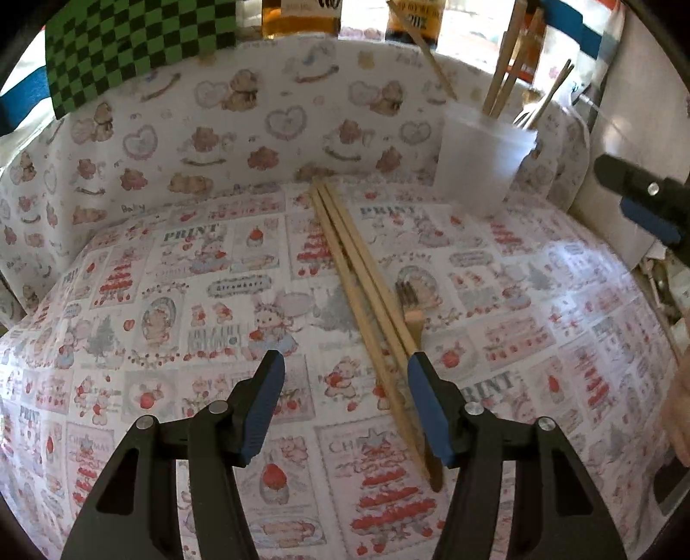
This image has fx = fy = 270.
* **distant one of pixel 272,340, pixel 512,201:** pixel 512,201
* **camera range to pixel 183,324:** 14 centimeters
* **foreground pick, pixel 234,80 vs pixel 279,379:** pixel 279,379
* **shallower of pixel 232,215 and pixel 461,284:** pixel 461,284
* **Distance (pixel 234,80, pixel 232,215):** 12 centimeters
